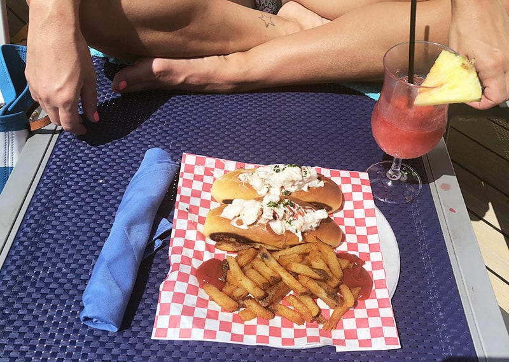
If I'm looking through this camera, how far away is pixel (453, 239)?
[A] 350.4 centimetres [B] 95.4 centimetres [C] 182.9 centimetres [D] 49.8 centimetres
[B] 95.4 centimetres
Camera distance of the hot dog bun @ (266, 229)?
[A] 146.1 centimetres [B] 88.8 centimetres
[B] 88.8 centimetres
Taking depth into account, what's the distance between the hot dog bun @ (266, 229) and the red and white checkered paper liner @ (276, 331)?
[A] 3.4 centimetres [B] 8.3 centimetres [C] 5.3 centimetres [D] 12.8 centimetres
[D] 12.8 centimetres
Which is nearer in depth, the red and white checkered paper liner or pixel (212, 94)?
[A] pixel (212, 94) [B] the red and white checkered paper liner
[B] the red and white checkered paper liner
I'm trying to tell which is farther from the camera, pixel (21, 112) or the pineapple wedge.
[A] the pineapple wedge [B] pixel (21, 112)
[B] pixel (21, 112)
